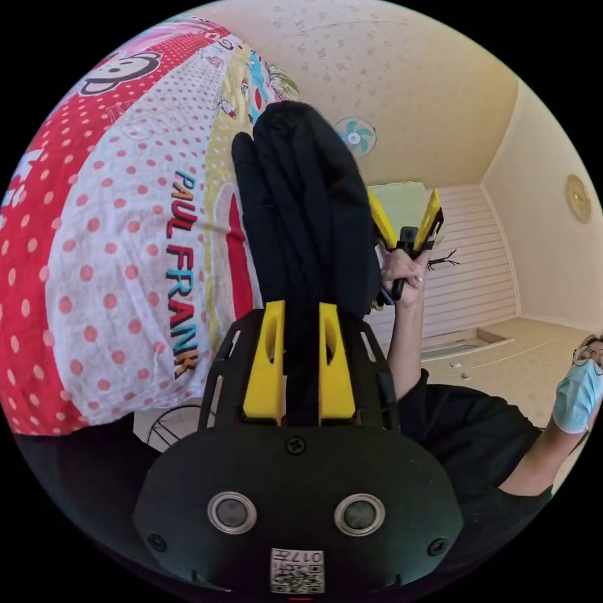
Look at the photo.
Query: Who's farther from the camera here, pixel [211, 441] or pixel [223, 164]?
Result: pixel [223, 164]
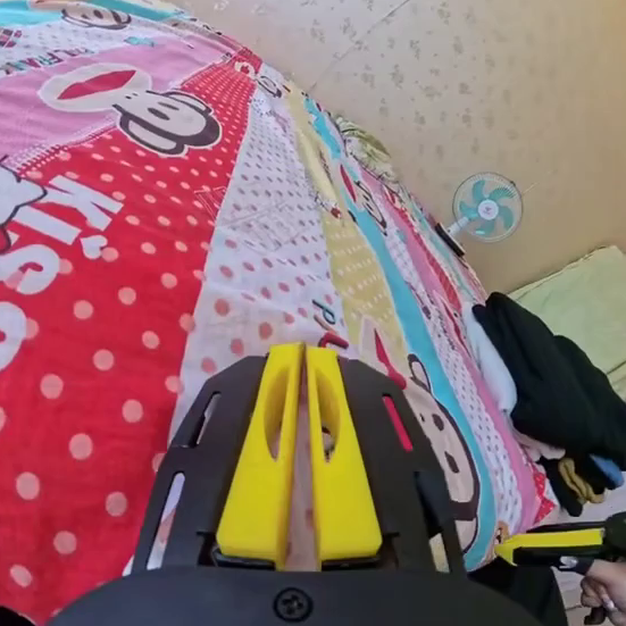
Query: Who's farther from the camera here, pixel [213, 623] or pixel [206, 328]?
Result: pixel [206, 328]
